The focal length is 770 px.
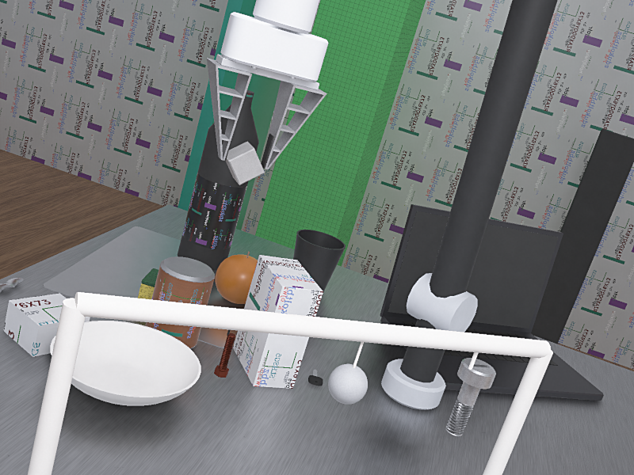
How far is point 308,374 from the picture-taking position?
1085 millimetres

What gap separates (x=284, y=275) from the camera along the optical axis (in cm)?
100.4

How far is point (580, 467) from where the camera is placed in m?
1.06

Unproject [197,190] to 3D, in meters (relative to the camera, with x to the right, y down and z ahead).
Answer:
(-0.202, -0.080, 1.313)

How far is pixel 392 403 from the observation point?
107.6 centimetres

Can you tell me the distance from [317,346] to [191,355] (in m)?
0.27

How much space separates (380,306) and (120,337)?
0.57 m

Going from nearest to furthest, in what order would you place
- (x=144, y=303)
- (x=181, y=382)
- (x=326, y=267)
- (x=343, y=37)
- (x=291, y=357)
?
1. (x=144, y=303)
2. (x=181, y=382)
3. (x=291, y=357)
4. (x=326, y=267)
5. (x=343, y=37)

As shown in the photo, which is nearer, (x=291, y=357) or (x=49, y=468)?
(x=49, y=468)

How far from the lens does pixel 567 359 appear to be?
1439 mm

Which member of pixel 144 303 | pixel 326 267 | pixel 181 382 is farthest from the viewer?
pixel 326 267

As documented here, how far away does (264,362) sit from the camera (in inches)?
39.39

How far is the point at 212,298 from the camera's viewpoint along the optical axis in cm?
123.3

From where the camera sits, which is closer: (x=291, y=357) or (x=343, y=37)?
(x=291, y=357)

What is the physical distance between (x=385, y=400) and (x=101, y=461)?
1.414 feet

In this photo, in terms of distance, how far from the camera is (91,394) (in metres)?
0.84

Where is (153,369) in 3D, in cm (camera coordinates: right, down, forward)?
(-20.4, 16.5, 96.7)

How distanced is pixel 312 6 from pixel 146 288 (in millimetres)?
622

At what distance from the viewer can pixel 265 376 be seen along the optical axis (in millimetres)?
1009

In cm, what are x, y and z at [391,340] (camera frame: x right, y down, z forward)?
(5.8, 8.1, 60.2)

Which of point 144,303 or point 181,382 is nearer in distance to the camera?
point 144,303

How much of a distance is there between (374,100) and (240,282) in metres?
1.65

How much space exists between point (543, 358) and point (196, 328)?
0.51m
